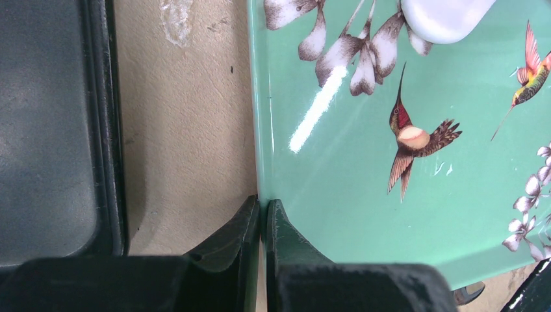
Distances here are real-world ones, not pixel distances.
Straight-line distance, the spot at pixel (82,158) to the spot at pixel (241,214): 7.4 cm.
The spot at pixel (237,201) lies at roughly 15.1 cm from the camera.
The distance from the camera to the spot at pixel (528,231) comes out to 24.1 cm.
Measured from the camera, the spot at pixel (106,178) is 12.4 cm away.
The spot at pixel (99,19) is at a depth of 10.8 cm.
